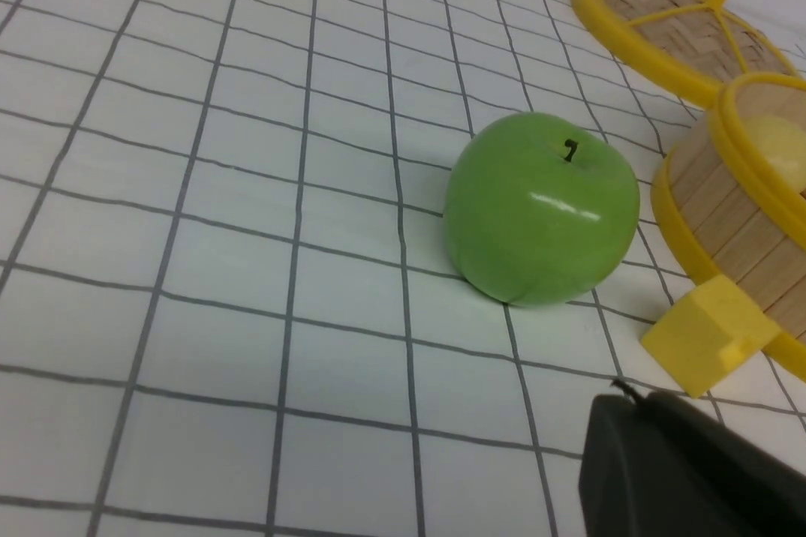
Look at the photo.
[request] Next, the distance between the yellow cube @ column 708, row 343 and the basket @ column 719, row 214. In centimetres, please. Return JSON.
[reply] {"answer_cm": 9.3}
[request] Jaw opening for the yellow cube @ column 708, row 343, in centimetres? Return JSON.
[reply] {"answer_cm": 4.8}
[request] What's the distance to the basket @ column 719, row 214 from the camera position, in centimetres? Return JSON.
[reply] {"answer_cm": 34.5}
